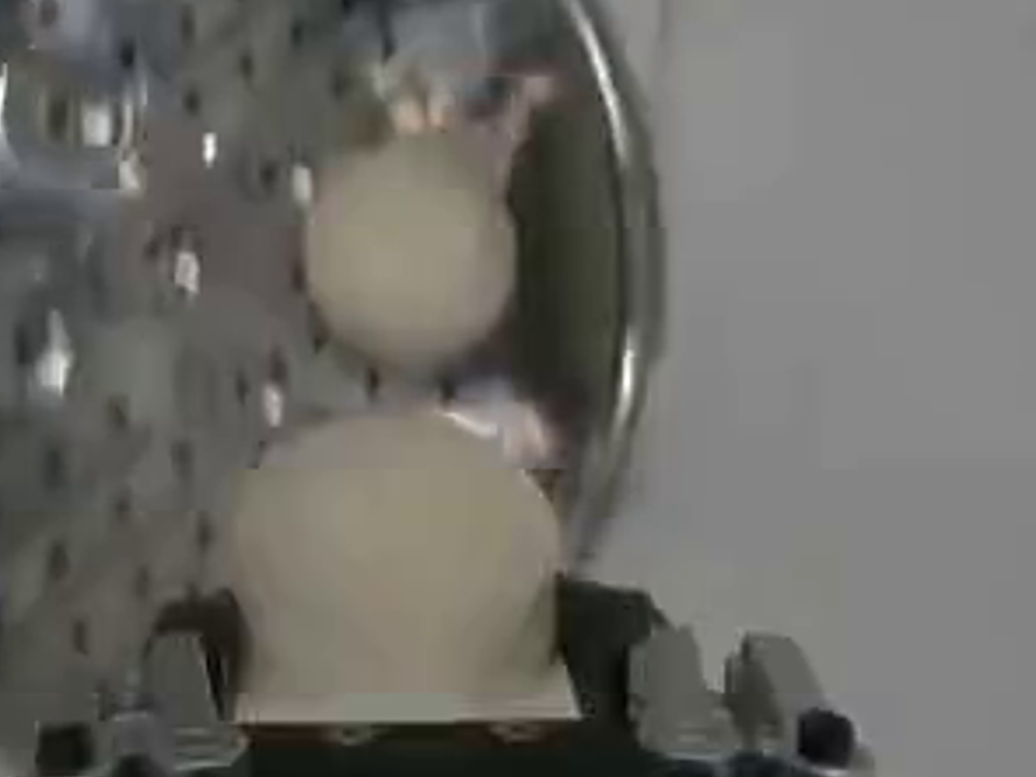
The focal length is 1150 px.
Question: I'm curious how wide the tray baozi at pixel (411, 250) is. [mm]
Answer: It measures about 68 millimetres.

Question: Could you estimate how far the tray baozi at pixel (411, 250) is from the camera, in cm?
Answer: The camera is 36 centimetres from the tray baozi at pixel (411, 250).

